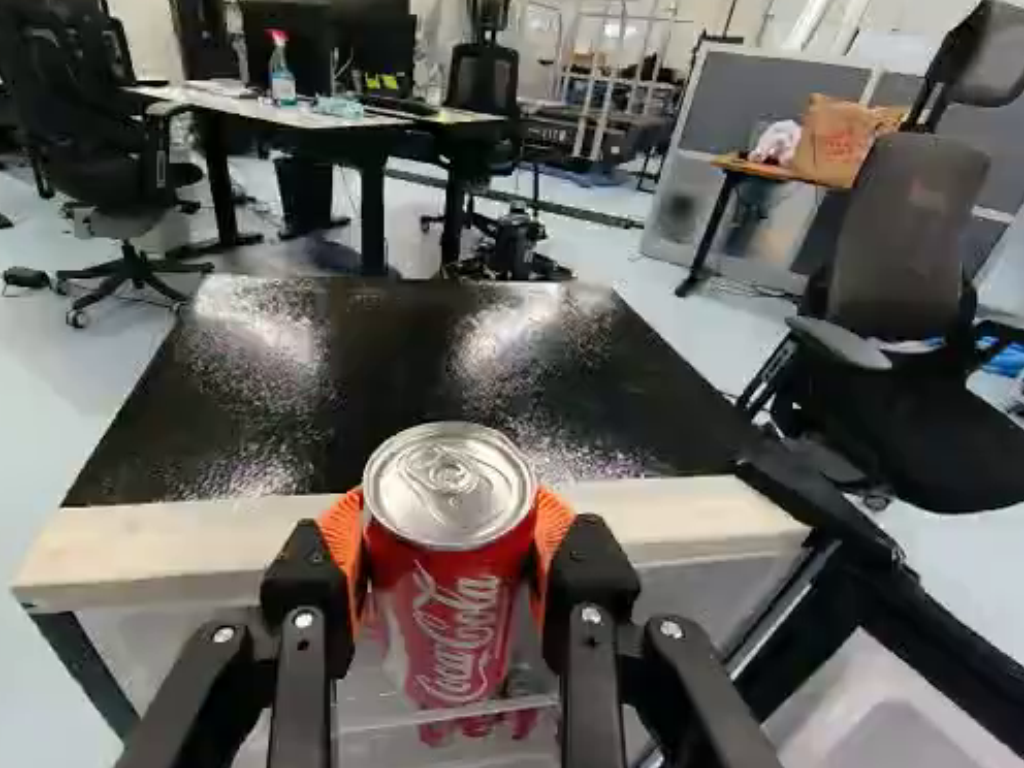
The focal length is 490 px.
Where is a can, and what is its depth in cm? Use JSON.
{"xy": [451, 486], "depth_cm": 16.7}
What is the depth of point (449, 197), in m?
2.548
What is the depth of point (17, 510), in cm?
122.1
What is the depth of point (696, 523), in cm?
29.2
